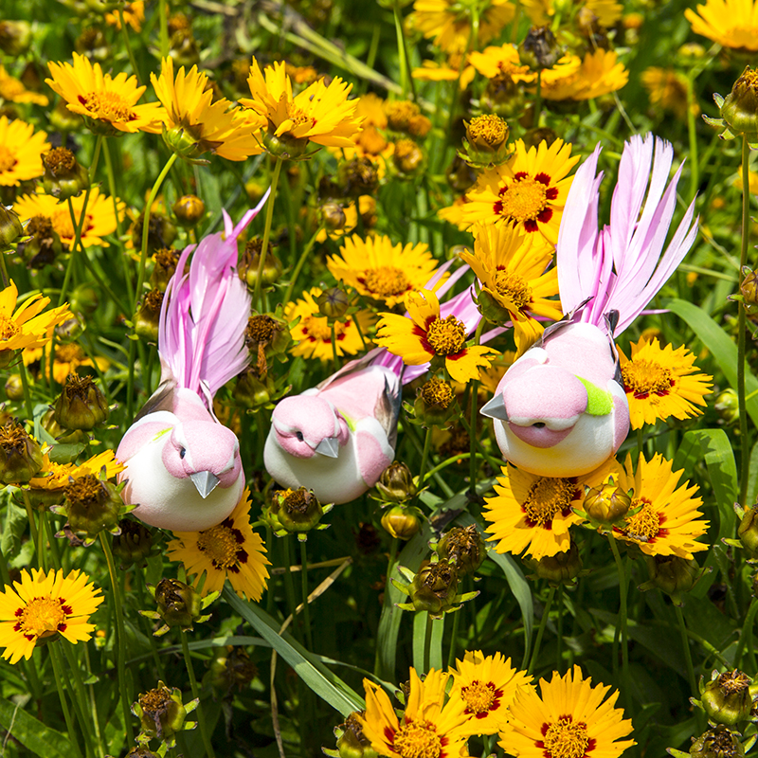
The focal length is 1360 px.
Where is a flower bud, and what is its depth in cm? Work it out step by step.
Position in the image: (81, 404)
Opposite edges: (75, 371), (84, 430)
Size in the image = √((84 - 75)² + (430 - 371)²) = 60 px
Physical size ≈ 2.1 cm
Distance = focal length × physical size / size in the image = 1360 × 2.1 / 60 = 47.6 cm
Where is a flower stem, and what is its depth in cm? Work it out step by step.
Position in the image: (118, 640)
Opposite edges: (103, 532), (130, 744)
Size in the image = √((130 - 103)² + (744 - 532)²) = 214 px
Physical size ≈ 7.3 cm
Distance = focal length × physical size / size in the image = 1360 × 7.3 / 214 = 46.4 cm
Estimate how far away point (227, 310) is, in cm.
51.3
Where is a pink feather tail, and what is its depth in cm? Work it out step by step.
Position in the image: (207, 314)
Opposite edges: (192, 389), (225, 211)
Size in the image = √((225 - 192)² + (389 - 211)²) = 181 px
Physical size ≈ 6.8 cm
Distance = focal length × physical size / size in the image = 1360 × 6.8 / 181 = 51.1 cm
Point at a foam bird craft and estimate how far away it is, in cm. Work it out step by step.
Position in the image: (598, 308)
Opposite edges: (535, 473), (655, 140)
Size in the image = √((655 - 535)² + (473 - 140)²) = 354 px
Physical size ≈ 12.0 cm
Distance = focal length × physical size / size in the image = 1360 × 12.0 / 354 = 46.1 cm
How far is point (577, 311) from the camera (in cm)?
47.0
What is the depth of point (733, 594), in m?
0.528
